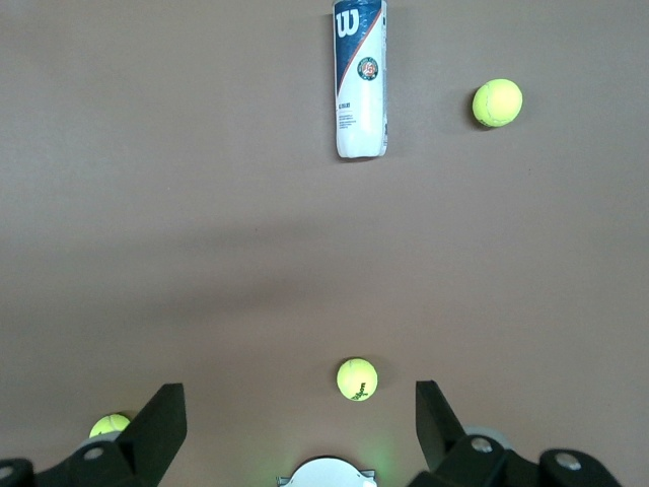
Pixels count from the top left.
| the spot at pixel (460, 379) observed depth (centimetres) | 69.2 |
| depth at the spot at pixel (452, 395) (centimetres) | 69.8 |
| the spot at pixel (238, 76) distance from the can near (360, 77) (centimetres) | 19.0 |
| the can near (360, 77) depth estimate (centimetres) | 52.9 |
